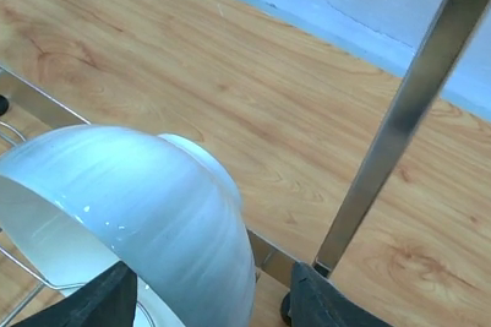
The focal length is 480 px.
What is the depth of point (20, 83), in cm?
26.2
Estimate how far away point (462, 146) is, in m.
0.361
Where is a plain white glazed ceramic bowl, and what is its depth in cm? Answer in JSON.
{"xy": [85, 196], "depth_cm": 14.1}
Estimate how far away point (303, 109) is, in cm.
36.7
